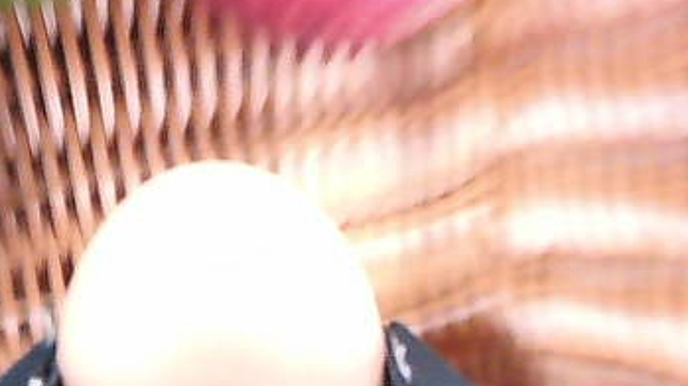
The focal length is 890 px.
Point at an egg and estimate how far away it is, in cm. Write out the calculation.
Position in the image: (221, 329)
Edges: (64, 382), (381, 382)
Apparent size = 381 - 64 = 317 px
True size ≈ 3.8 cm
Distance = focal length × true size / apparent size = 890 × 3.8 / 317 = 10.7 cm
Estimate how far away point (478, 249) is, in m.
0.194
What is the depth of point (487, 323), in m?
0.196
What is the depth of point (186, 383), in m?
0.097
